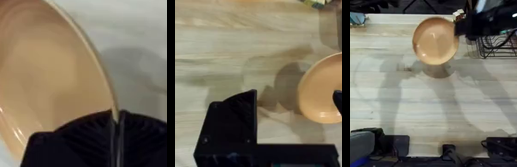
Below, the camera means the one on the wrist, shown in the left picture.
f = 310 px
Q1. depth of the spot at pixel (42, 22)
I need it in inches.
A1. 8.9 in.

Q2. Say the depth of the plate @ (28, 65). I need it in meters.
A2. I'd estimate 0.241 m.

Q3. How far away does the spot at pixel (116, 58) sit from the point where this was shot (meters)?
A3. 0.429 m or so.

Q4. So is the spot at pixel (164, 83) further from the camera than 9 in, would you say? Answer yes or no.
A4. Yes

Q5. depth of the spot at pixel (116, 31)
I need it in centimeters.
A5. Its depth is about 43.4 cm.

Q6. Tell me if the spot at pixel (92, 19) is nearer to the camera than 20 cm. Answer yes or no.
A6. No

